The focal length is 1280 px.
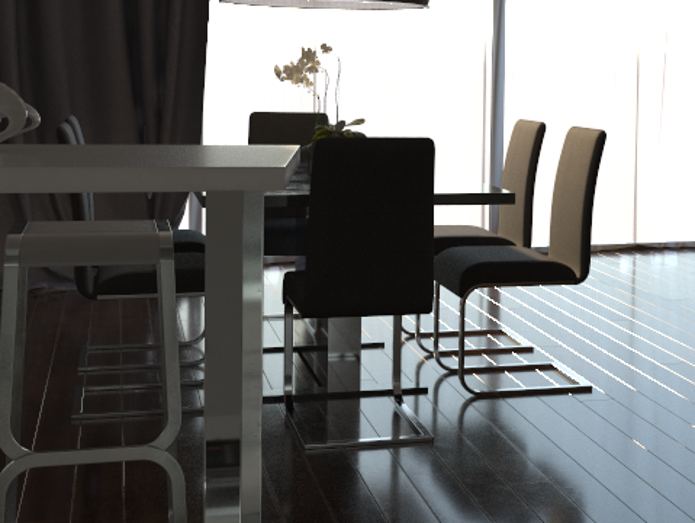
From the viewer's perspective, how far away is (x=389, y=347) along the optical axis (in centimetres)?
547

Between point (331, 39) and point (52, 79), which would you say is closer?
point (52, 79)

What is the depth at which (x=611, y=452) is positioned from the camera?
3.96 meters

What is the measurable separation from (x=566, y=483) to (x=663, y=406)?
37.7 inches

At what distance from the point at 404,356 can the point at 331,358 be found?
71 centimetres

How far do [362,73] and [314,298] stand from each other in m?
3.99

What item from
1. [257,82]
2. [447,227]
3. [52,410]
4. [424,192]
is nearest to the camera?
[424,192]

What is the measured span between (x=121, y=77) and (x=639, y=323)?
3.18 metres

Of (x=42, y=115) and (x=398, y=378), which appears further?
(x=42, y=115)

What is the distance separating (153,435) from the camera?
13.9 ft

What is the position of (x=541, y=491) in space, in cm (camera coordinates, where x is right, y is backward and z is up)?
(54, -360, -64)

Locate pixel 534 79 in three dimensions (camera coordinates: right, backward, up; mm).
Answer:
(1196, -8071, 1165)

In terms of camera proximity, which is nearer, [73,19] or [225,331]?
[225,331]

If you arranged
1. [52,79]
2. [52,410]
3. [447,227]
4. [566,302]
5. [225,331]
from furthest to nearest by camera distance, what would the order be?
[52,79] > [566,302] > [447,227] > [52,410] > [225,331]

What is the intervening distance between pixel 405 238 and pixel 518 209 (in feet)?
4.99

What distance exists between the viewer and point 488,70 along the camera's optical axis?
7956mm

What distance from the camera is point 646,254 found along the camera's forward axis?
822 cm

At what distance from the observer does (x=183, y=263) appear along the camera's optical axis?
4.53 metres

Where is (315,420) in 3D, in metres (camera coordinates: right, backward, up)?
(-0.10, -4.37, -0.53)

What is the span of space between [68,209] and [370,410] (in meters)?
3.27

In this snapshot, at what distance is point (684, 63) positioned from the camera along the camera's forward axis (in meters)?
8.34

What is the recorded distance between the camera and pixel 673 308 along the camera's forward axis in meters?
6.34

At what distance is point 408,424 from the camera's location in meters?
4.30
